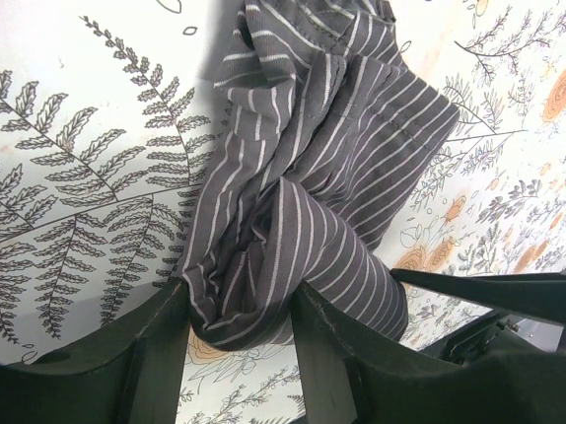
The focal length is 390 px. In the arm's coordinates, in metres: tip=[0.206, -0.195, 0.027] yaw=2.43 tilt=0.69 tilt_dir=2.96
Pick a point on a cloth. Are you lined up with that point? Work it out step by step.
Cloth: at (336, 130)
Going straight down, the gripper lands at: (239, 286)
Offset right in the image ≈ 0.034 m
Offset up in the image ≈ 0.057 m
Image right, in the arm's axes = (cos(yaw), sin(yaw)) = (cos(2.43), sin(2.43)) = (-0.757, 0.653)
Image up, in the arm's axes = (-sin(yaw), cos(yaw)) = (-0.653, -0.757)
Move = offset right · image right + offset up · image up = 0.034 · (-0.757, 0.653) + 0.057 · (-0.653, -0.757) = (-0.063, -0.021) m
Target = tip + move = (0.206, -0.195) + (-0.063, -0.021) = (0.143, -0.216) m
Length of the move = √((-0.063)² + (-0.021)²) = 0.066 m
Lined up (within 0.02 m)? 0.066 ≥ 0.02, so no
